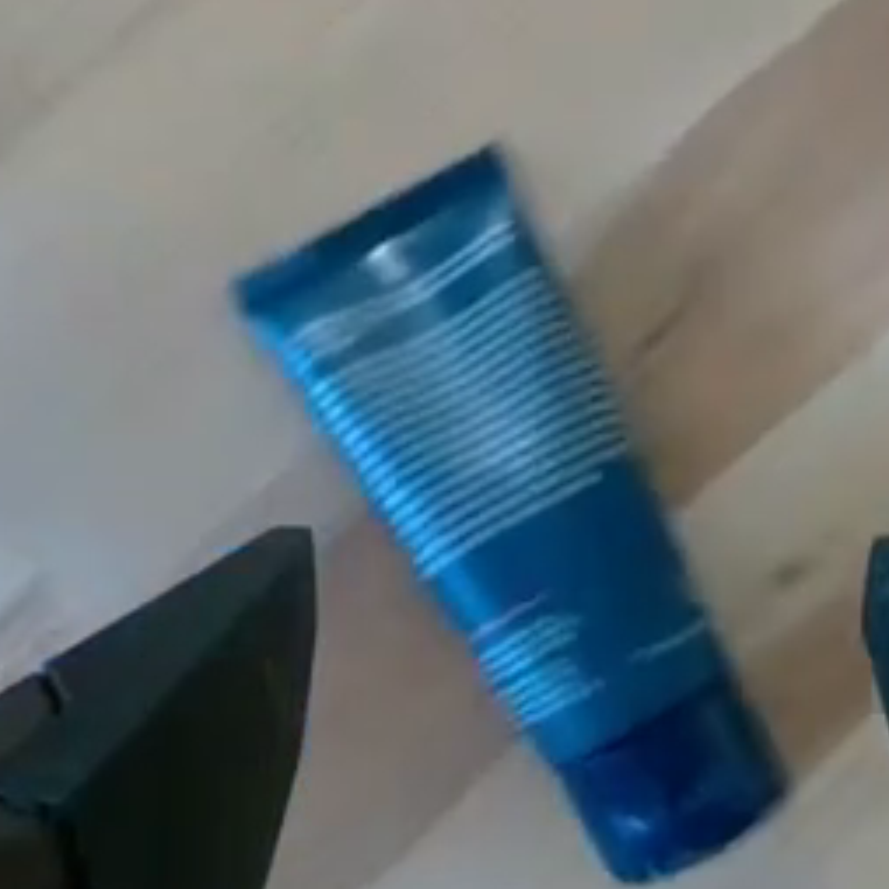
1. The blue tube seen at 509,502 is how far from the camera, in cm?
Maybe 15 cm.
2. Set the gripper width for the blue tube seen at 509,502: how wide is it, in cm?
Looks like 3 cm.
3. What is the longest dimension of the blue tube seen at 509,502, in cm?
Somewhere around 10 cm.
